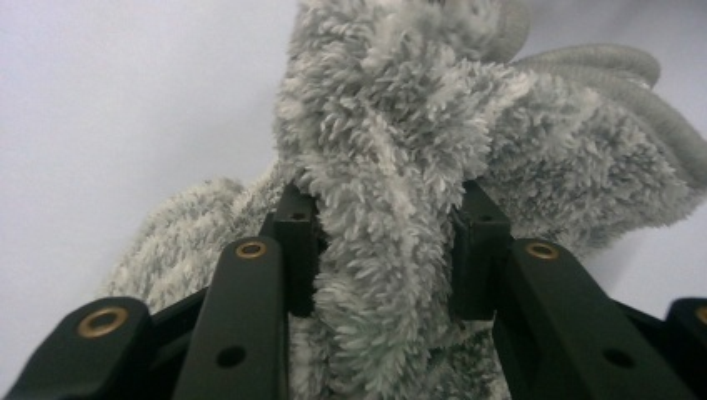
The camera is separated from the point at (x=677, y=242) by 15.8 cm.
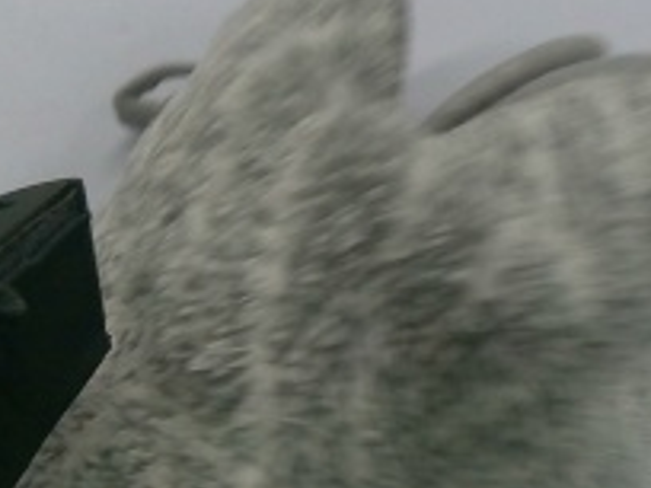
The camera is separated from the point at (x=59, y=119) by 19.1 cm.
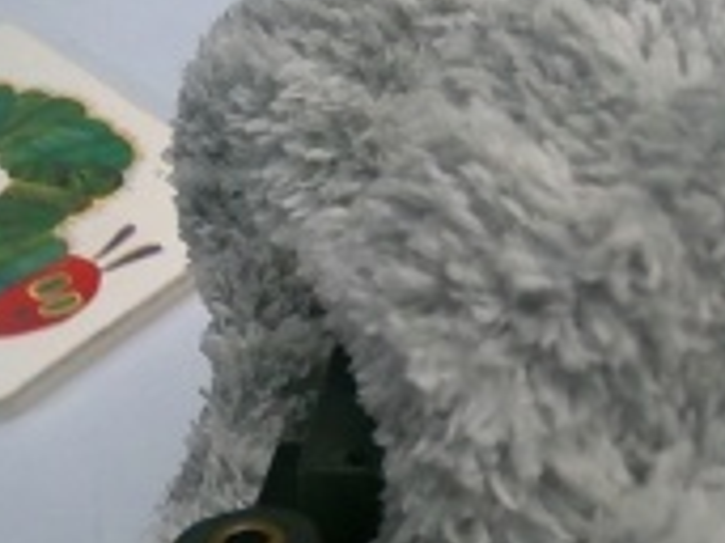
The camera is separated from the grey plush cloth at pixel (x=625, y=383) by 6.8 cm.
